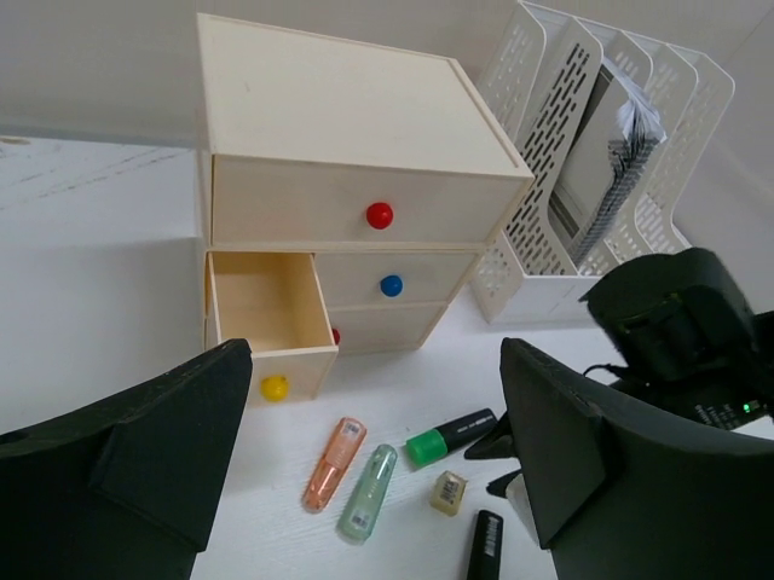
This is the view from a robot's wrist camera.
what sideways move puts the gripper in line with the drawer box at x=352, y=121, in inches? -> left by 0.8in
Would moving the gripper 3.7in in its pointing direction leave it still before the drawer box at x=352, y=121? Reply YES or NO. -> YES
